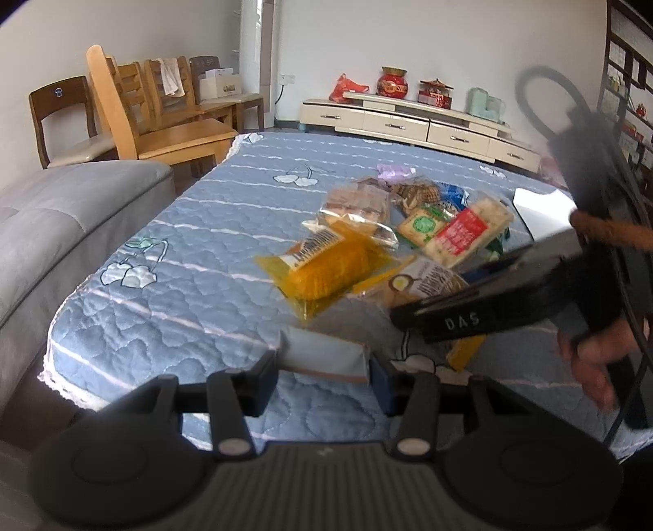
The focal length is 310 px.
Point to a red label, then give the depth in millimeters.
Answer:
(465, 233), 236 millimeters

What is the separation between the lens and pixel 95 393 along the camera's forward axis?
15.0 centimetres

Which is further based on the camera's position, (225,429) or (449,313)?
(449,313)

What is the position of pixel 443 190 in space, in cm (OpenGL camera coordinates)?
(15.8, 12.9, -37.2)

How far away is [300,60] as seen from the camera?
2.12 metres

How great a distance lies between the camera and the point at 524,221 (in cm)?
37.9

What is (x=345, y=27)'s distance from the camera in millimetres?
1855

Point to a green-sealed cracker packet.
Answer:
[425, 225]

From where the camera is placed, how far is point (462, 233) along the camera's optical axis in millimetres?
237

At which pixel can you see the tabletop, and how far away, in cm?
(184,286), 23.1 cm

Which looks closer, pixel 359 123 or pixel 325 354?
pixel 325 354

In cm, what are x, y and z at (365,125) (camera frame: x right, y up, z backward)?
(32.5, 133.0, -223.8)

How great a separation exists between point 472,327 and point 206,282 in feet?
0.65

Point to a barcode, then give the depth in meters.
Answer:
(318, 244), 0.210 meters

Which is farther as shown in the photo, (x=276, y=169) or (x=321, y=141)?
(x=321, y=141)

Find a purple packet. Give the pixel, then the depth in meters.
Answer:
(392, 172), 0.411 meters

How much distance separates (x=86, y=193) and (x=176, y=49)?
5.754 ft

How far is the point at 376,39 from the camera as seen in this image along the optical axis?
1.88m

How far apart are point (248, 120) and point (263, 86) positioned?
0.35 meters

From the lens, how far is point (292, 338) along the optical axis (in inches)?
5.54

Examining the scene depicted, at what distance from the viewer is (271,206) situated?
0.34 meters

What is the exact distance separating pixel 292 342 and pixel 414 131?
8.238ft
